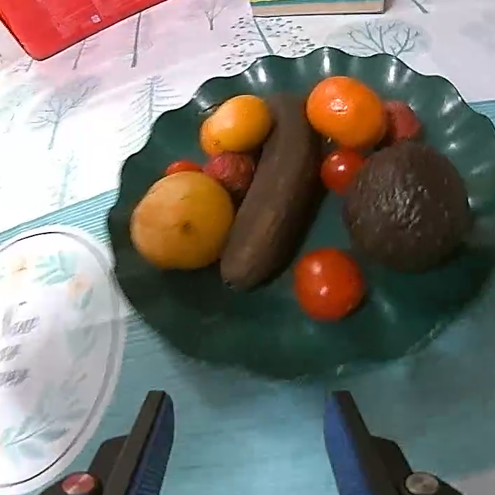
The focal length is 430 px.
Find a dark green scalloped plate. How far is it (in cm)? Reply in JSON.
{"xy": [486, 172], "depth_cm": 20.5}
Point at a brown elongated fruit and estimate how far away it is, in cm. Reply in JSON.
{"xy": [274, 199], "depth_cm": 21.0}
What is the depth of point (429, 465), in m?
0.169
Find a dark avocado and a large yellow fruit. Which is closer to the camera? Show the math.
Dark avocado: pixel (408, 207), depth ≈ 17.0 cm
Large yellow fruit: pixel (183, 221), depth ≈ 20.8 cm
Compare the depths: 17.0 < 20.8
Closer: dark avocado
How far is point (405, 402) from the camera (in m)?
0.186
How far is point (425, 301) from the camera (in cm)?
18.7
